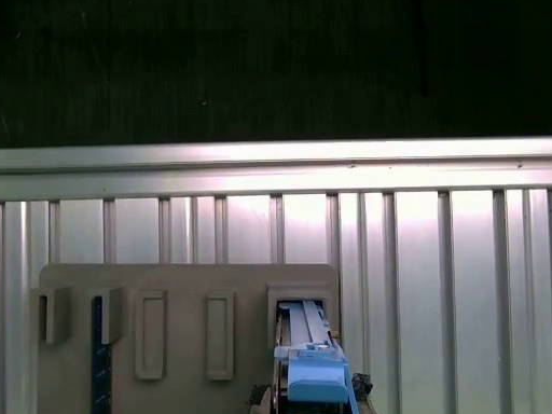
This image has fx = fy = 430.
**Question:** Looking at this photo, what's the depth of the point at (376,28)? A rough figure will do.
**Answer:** Roughly 1141 mm

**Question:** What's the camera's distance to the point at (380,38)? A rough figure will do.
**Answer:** Roughly 1140 mm

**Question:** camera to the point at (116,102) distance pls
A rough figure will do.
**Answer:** Roughly 1143 mm

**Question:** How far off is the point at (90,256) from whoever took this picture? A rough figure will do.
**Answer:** Roughly 300 mm

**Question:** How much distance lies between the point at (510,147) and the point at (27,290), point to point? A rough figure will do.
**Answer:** Roughly 358 mm

